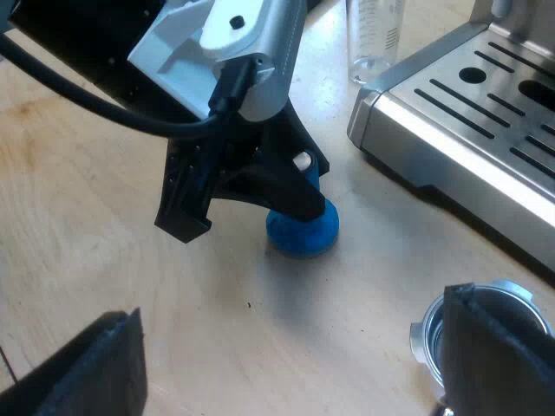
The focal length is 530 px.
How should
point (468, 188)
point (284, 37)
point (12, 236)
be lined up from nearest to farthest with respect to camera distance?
point (284, 37) < point (468, 188) < point (12, 236)

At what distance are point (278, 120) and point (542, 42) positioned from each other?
0.696 feet

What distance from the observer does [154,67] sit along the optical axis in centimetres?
23.8

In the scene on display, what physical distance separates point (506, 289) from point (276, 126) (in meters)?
0.15

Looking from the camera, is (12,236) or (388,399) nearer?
(388,399)

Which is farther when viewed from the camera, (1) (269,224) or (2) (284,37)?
(1) (269,224)

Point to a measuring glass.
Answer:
(377, 39)

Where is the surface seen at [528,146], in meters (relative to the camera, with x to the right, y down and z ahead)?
(0.151, -0.044, 0.331)

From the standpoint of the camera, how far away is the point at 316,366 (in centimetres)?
31.2

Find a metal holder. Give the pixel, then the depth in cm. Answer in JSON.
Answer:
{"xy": [422, 338], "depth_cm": 25.7}

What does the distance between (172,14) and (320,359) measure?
0.20 metres

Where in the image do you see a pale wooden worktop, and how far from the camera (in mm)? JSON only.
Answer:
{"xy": [104, 259], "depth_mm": 372}

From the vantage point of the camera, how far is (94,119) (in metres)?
0.47

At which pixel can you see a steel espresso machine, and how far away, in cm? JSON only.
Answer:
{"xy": [408, 143], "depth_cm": 35.9}

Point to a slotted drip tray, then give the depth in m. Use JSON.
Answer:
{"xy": [512, 95], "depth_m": 0.361}

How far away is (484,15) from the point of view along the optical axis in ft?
1.35

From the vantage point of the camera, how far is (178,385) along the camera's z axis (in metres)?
0.31

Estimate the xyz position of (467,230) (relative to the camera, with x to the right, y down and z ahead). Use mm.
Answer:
(125, 9, 364)

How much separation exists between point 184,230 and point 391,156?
180mm

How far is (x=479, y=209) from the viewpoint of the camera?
13.18 inches

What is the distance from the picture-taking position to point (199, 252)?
0.37m

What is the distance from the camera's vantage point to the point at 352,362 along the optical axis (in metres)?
0.31
